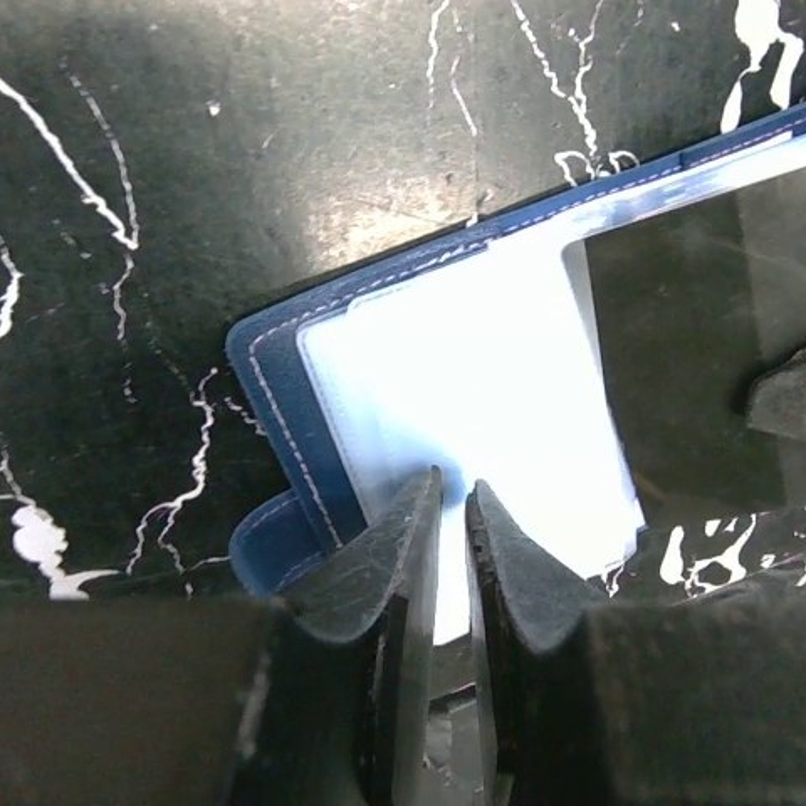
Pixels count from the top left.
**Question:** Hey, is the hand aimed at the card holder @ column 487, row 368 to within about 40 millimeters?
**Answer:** yes

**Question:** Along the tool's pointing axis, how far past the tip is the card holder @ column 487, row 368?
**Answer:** around 18 millimeters

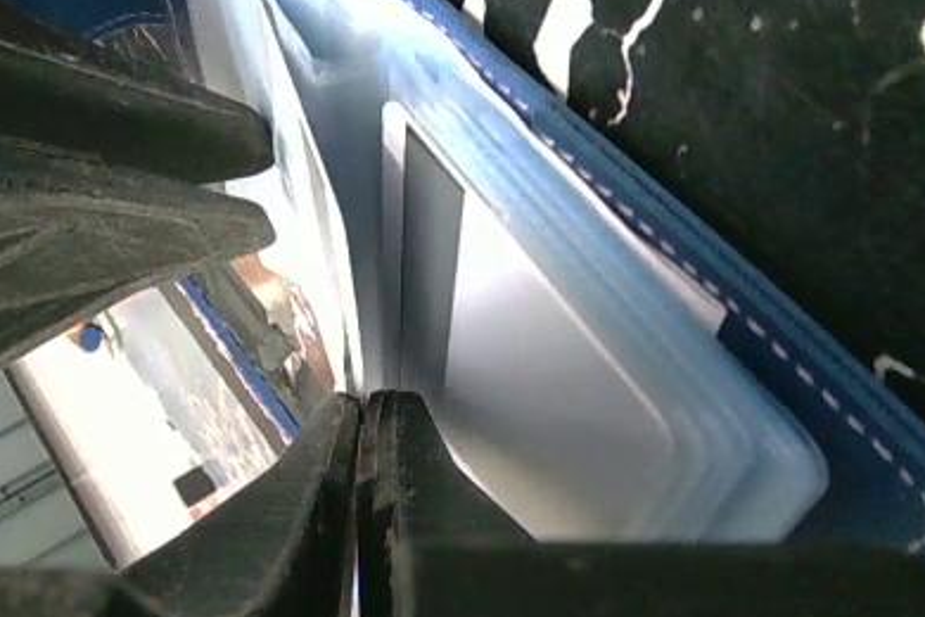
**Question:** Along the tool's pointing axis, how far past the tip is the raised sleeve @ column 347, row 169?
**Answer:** around 13 millimeters

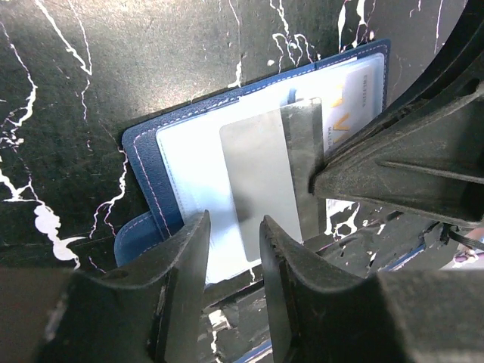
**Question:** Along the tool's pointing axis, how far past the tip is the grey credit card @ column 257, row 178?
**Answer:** around 21 millimeters

